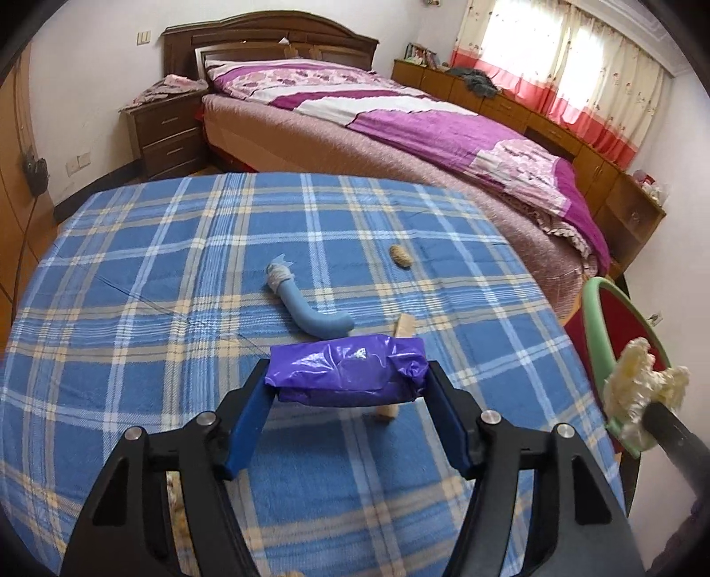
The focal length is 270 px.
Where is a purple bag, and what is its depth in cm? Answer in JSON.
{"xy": [366, 369], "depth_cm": 11.1}
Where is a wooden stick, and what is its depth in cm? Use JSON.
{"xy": [405, 327], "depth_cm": 18.1}
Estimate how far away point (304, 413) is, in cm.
14.1
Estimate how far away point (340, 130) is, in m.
0.78
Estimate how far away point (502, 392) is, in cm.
16.8
